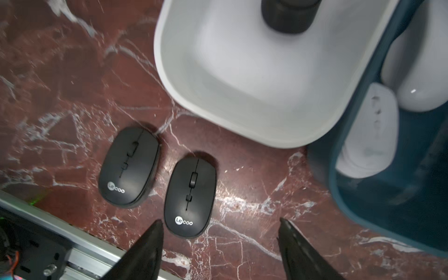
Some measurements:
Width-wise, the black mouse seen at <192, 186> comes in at 5.7 cm.
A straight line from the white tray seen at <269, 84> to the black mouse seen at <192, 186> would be 14.6 cm long.
